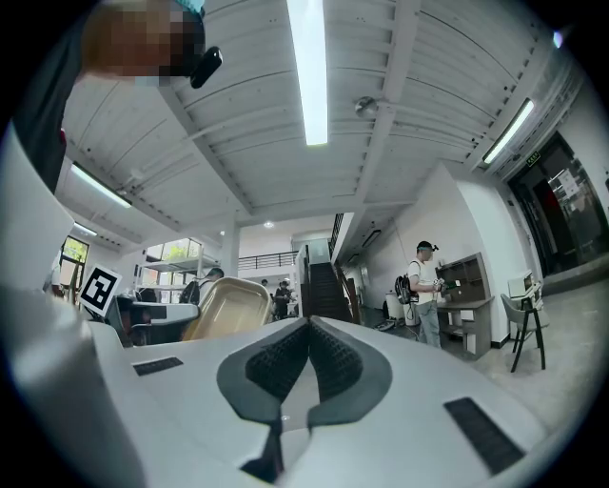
Relative to the camera, pixel <306, 141> sits at a depth of one hundred twenty-one centimetres.
Looking through the camera, pixel <247, 160> is about one hundred eighty-three centimetres away.
The actual distance between pixel <337, 198> and pixel <393, 169> is close to one hundred nineteen centimetres.
